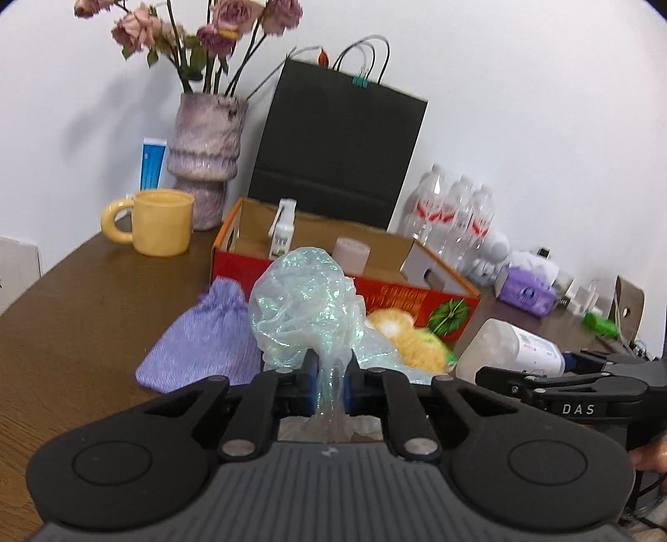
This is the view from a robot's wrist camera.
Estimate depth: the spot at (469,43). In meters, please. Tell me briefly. The distance from the camera to the spot at (469,43) is 0.502 m.
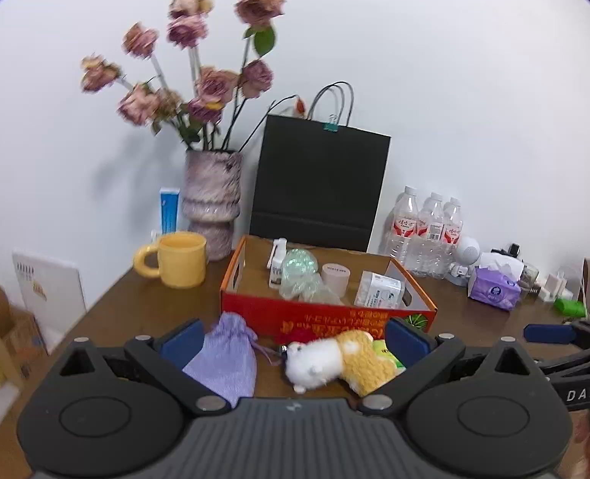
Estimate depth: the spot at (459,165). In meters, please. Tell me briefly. The distance from the camera to the spot at (459,165) is 0.656 m.
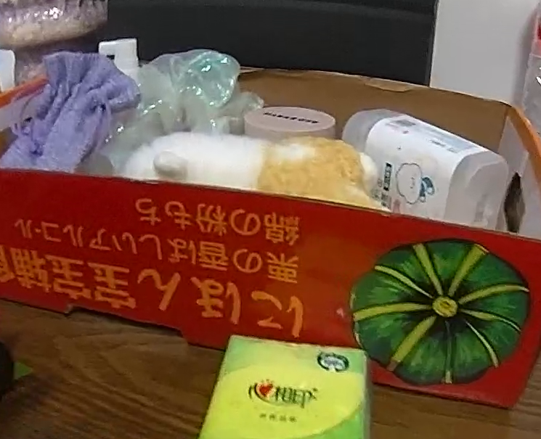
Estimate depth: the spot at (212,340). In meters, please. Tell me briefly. The distance from the camera to the spot at (212,340) is 0.205 m.
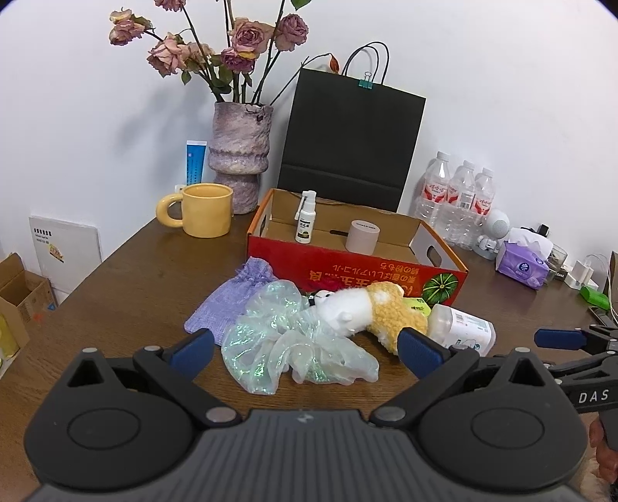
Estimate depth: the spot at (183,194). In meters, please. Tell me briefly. The distance from the camera to the spot at (183,194) is 0.462 m.
